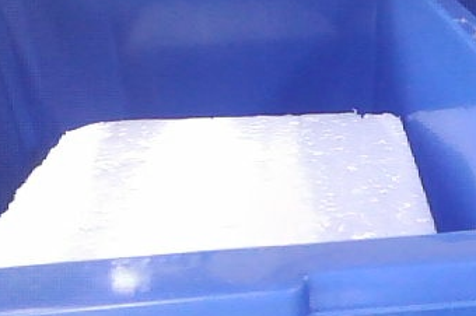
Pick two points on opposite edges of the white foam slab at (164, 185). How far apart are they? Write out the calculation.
Real size: about 24.9 cm
Opposite edges: (13, 198), (416, 166)
Size in pixels = sqrt((416 - 13)^2 + (198 - 166)^2) = 404 px
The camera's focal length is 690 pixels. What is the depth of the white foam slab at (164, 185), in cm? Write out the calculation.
Distance from the camera = focal length * real size / size in pixels = 690 * 24.9 / 404 = 42.5 cm
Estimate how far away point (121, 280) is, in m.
0.171
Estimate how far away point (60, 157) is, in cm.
47.4
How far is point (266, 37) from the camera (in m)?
0.593
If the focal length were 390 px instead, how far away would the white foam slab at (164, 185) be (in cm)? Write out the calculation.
Distance from the camera = focal length * real size / size in pixels = 390 * 24.9 / 404 = 24.0 cm
